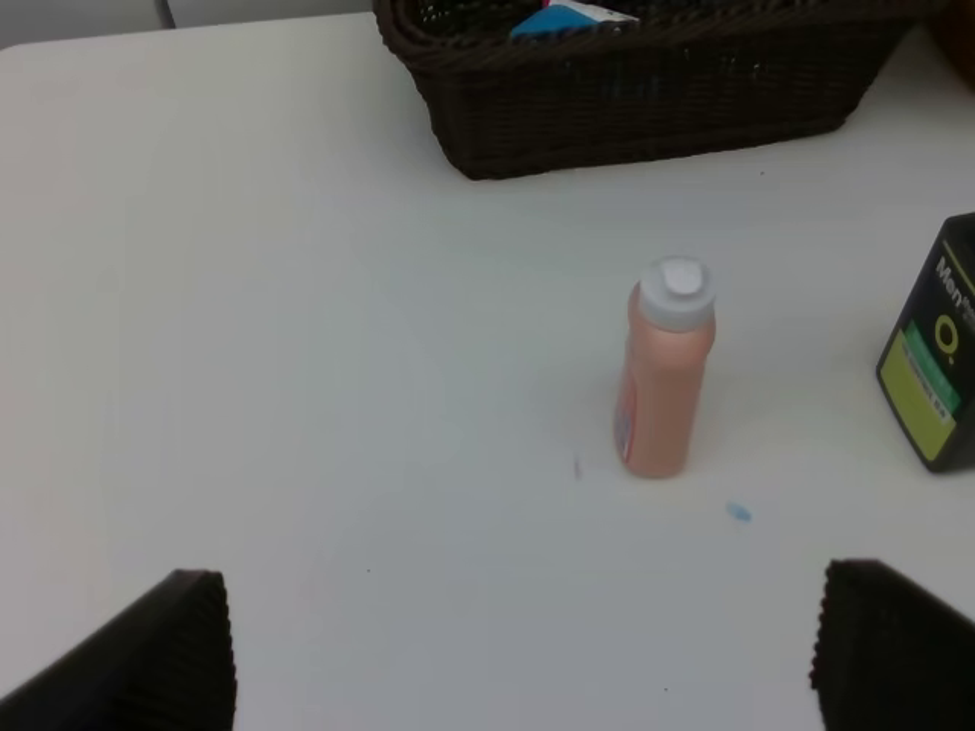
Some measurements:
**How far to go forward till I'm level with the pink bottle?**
22.8 cm from the fingertips.

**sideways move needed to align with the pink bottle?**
Approximately 6.5 cm right.

